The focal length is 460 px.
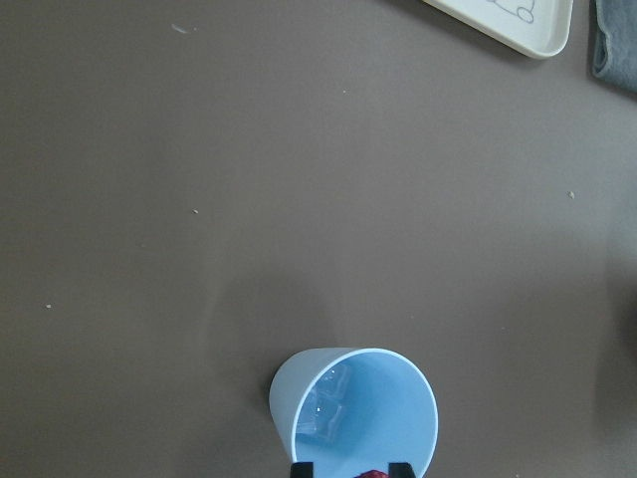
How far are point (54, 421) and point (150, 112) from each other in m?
0.181

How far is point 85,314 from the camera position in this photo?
256 millimetres

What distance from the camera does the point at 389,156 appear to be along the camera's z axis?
33.2cm

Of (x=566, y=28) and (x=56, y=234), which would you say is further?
(x=566, y=28)

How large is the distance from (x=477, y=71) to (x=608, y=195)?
0.166m

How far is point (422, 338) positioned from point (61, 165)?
254mm

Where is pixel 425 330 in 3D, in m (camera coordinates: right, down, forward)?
(0.076, 0.063, 0.330)

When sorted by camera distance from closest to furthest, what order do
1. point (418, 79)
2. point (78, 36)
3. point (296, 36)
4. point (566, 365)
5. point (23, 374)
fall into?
point (23, 374) → point (78, 36) → point (296, 36) → point (418, 79) → point (566, 365)

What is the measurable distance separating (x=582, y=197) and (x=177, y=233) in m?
0.334

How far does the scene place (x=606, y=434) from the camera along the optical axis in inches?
14.99

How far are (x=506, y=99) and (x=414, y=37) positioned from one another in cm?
9.2

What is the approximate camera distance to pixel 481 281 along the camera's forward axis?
35.1 cm

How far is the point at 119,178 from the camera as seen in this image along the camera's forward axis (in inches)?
10.56

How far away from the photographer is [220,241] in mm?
285

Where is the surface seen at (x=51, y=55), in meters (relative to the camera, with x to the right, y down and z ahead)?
(-0.152, -0.106, 0.261)

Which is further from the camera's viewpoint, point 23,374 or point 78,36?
point 78,36

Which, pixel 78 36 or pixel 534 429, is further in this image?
pixel 534 429

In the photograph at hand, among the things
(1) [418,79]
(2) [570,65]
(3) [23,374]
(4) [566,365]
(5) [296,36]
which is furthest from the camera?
(2) [570,65]

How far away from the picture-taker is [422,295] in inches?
13.06

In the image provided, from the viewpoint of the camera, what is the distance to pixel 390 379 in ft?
0.855

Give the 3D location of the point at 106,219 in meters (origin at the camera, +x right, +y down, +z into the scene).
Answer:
(-0.121, -0.013, 0.264)

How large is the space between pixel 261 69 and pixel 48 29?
0.406 ft

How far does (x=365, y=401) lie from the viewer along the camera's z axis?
0.282m
